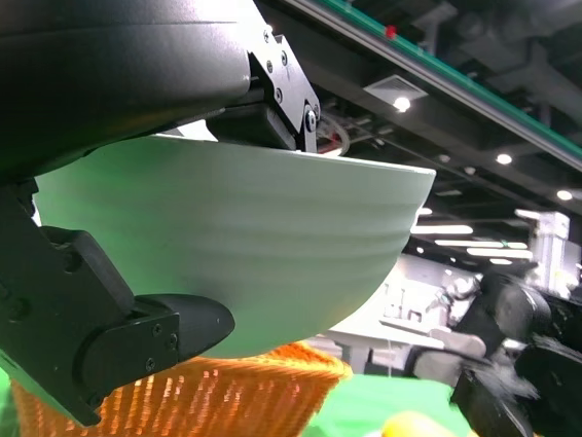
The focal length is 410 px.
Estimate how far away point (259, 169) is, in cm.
10.6
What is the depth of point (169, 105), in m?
0.066
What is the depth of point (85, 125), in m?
0.058
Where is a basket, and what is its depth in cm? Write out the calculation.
Location: (191, 402)
Endpoints: (20, 435), (328, 392)
Apparent size = sqrt((328 - 20)^2 + (435 - 392)^2) = 311 px
Physical size: about 23.7 cm
Depth = focal length * physical size / apparent size = 410 * 23.7 / 311 = 31.2 cm
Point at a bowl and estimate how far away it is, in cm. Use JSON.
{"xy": [263, 237], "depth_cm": 11.2}
